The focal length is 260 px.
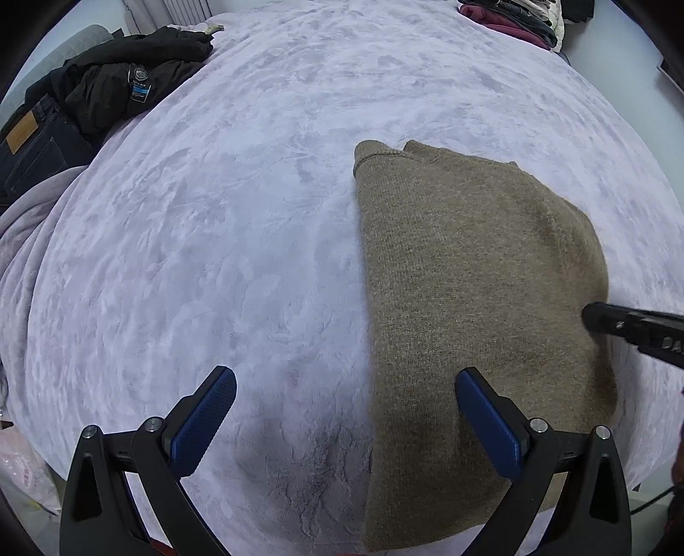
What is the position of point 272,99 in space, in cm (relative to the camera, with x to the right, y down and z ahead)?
(-8.9, -23.7, 25.9)

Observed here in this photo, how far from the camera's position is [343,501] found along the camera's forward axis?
0.13 metres

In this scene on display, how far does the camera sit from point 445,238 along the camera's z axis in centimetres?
12.6

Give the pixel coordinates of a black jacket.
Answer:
(128, 81)

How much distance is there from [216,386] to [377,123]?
262 millimetres

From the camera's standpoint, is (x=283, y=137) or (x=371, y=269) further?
(x=283, y=137)

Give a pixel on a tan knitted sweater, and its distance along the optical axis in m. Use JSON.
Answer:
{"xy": [462, 273], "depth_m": 0.119}

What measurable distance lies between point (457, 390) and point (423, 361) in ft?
0.07

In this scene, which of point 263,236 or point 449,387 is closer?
point 449,387

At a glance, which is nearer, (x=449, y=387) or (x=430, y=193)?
(x=449, y=387)

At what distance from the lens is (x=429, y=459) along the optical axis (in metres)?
0.09

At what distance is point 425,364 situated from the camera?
10.8 cm

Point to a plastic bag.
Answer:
[25, 475]

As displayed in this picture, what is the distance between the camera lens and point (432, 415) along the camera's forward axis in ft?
0.32

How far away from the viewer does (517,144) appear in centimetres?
21.2

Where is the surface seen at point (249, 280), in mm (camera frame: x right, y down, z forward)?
(-70, -6, 184)

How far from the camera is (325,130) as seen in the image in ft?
0.76

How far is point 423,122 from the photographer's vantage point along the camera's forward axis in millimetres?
225

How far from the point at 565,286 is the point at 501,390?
78 millimetres

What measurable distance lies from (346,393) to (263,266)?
106 millimetres

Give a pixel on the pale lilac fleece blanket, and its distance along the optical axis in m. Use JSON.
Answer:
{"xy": [222, 239], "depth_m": 0.198}
